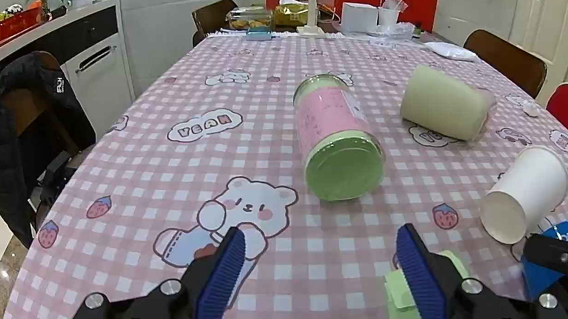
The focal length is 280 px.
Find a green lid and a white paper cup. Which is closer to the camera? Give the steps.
Green lid: pixel (343, 167), depth ≈ 22.3 cm
White paper cup: pixel (532, 187), depth ≈ 19.4 cm
Depths: 19.4 < 22.3
Closer to the camera: white paper cup
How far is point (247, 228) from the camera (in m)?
0.22
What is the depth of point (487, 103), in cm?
30.9
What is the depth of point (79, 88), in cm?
86.2
